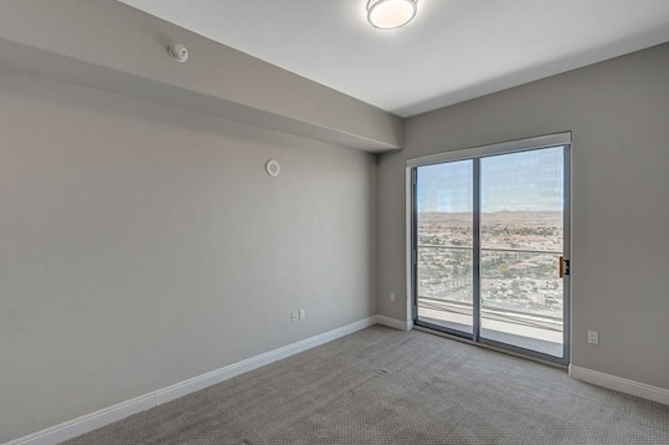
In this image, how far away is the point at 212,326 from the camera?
2912 mm

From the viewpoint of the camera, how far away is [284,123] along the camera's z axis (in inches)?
125

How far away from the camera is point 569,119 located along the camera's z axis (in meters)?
3.13

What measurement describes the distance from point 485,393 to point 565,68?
9.53ft

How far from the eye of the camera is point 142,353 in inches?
97.8

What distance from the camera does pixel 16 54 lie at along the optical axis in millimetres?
1783

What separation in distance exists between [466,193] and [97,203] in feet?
12.0

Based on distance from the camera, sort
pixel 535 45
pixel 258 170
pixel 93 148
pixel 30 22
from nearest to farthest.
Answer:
1. pixel 30 22
2. pixel 93 148
3. pixel 535 45
4. pixel 258 170

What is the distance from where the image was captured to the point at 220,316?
9.73 ft

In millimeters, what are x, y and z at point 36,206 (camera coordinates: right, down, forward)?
(-1902, -99, 2016)

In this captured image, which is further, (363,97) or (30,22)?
(363,97)

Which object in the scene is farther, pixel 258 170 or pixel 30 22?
pixel 258 170

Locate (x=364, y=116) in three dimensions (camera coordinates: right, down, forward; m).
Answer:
(0.33, -1.20, 3.79)

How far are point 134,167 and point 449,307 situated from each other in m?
3.77

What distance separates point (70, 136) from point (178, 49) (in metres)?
0.94

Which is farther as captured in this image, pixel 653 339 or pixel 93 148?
pixel 653 339

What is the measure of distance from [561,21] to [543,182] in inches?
60.2

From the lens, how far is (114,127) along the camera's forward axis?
235cm

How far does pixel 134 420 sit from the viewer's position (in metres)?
2.33

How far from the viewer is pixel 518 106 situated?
135 inches

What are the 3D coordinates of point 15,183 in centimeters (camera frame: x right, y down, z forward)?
(-196, -24, 194)

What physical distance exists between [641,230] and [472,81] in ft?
6.18

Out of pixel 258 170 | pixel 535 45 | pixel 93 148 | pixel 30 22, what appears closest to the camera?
pixel 30 22
